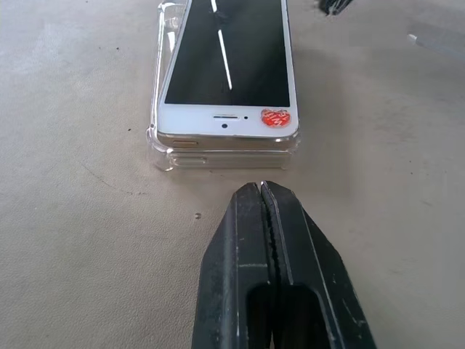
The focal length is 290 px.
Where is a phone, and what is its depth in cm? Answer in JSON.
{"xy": [221, 107], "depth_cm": 10.9}
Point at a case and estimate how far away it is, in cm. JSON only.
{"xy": [165, 158], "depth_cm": 10.9}
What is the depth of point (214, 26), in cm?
13.6
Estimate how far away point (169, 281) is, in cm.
8.4
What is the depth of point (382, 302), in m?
0.085
